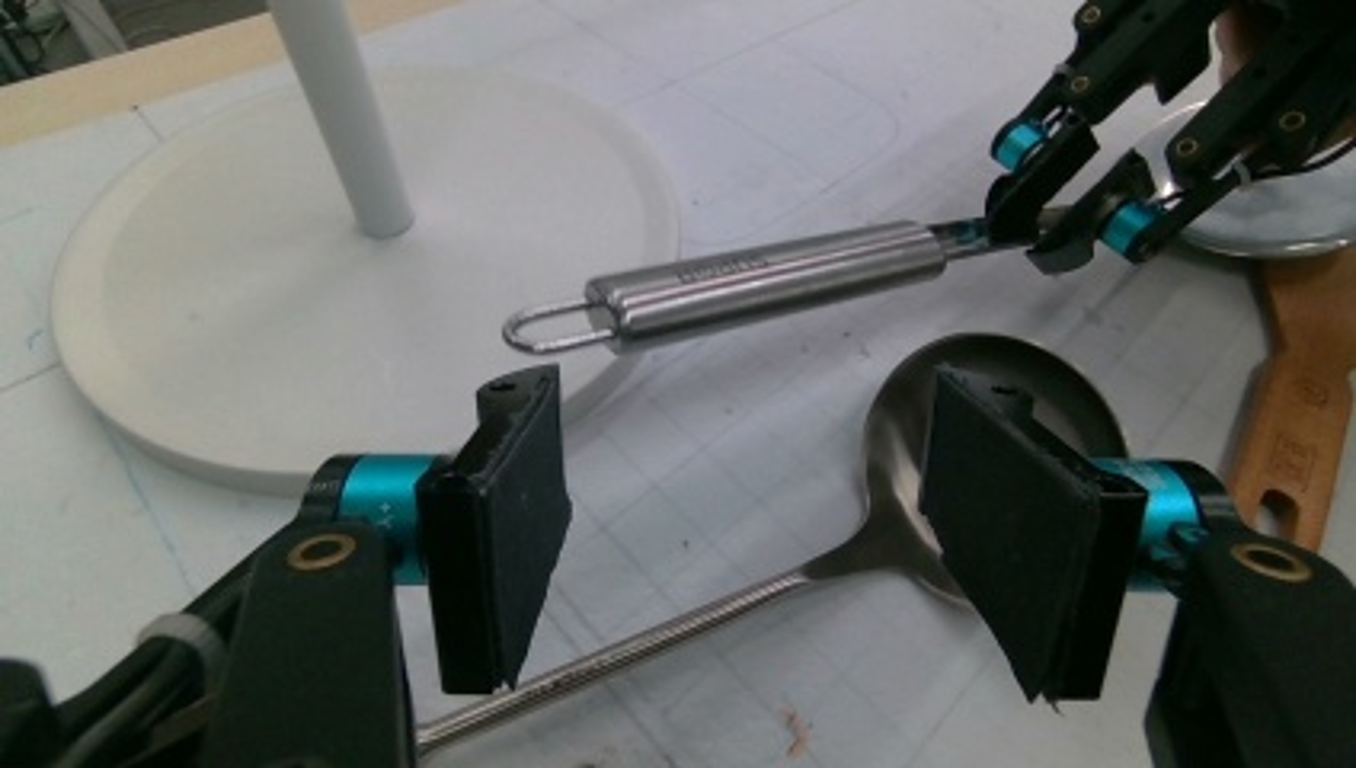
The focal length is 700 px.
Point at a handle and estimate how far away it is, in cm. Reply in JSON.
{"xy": [670, 302], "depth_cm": 17.7}
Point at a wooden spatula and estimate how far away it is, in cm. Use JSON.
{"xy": [1287, 452], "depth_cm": 21.2}
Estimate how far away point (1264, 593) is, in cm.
6.0
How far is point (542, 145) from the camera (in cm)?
27.9
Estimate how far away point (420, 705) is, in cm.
16.4
